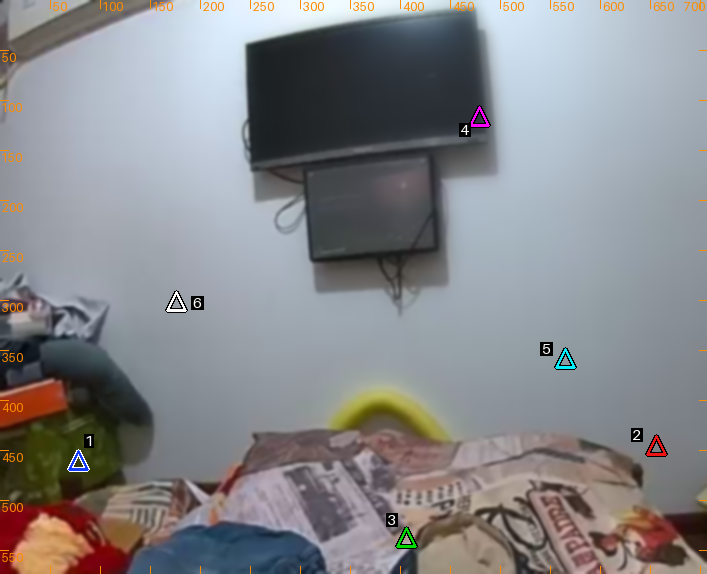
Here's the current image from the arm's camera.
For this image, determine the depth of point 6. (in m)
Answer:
Approx. 2.03 metres.
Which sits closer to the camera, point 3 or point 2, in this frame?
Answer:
Point 3.
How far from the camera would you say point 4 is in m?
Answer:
Approx. 1.69 metres.
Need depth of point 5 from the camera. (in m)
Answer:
Approx. 1.73 metres.
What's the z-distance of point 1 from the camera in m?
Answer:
Approx. 1.84 metres.
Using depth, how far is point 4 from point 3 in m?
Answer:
Approx. 1.24 metres.
